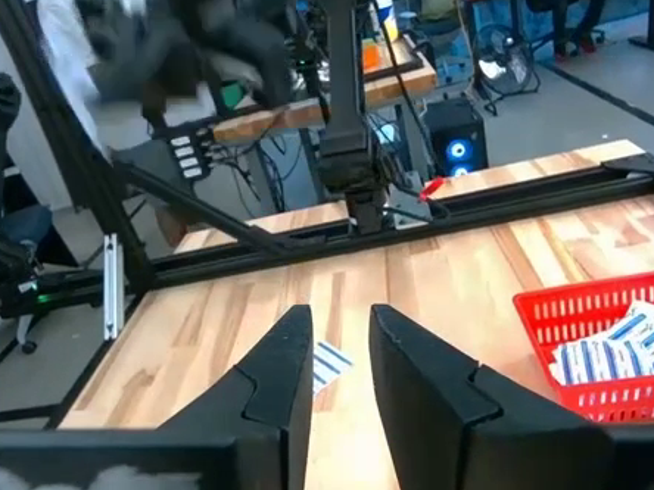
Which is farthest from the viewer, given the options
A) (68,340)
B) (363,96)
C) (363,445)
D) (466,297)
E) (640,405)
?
(68,340)

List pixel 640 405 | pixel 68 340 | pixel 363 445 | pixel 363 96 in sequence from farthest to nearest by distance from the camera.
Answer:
1. pixel 68 340
2. pixel 363 96
3. pixel 363 445
4. pixel 640 405

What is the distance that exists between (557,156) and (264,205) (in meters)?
1.292

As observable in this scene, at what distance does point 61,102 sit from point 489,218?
1.913ft

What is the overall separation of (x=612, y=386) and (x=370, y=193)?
38.8 cm

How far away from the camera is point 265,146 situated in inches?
80.12

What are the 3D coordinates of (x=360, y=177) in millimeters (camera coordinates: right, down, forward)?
(42, -88, 626)

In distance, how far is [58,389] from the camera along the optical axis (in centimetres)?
206.5

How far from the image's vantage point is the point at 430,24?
4175mm

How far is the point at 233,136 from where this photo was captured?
1.764 metres

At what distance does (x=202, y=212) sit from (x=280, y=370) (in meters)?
0.621

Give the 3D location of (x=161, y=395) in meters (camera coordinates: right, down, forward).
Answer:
(-0.183, 0.166, 0.520)

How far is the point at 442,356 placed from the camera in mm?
79

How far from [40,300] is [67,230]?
2.806 meters

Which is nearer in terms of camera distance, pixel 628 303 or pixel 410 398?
pixel 410 398

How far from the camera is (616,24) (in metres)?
4.592

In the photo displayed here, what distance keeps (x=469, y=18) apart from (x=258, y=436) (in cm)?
473.7

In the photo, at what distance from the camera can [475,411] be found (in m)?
0.062

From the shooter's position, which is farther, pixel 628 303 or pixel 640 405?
pixel 628 303

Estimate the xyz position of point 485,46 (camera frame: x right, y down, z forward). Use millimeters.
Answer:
(1328, -1673, 4104)

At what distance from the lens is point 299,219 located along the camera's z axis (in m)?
0.832

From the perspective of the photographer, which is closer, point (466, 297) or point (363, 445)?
point (363, 445)

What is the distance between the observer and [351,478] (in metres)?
0.376
